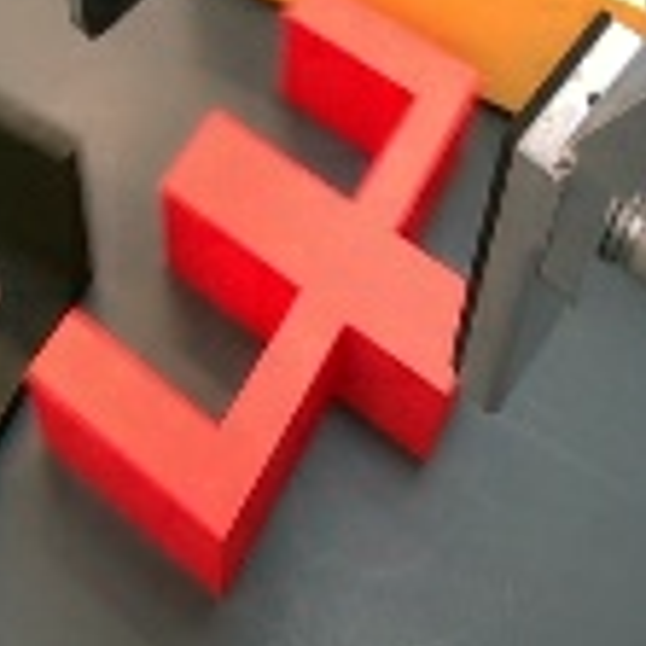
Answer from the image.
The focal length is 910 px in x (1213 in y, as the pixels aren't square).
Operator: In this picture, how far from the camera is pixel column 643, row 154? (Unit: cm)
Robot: 10.3 cm
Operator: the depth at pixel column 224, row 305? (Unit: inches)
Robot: 11.7 in
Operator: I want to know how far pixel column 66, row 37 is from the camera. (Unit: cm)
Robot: 34.5 cm
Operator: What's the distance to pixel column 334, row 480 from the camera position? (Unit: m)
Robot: 0.276 m
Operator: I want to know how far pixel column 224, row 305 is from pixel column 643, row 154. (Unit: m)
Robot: 0.205 m
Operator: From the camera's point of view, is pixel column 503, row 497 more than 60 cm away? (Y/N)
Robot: N
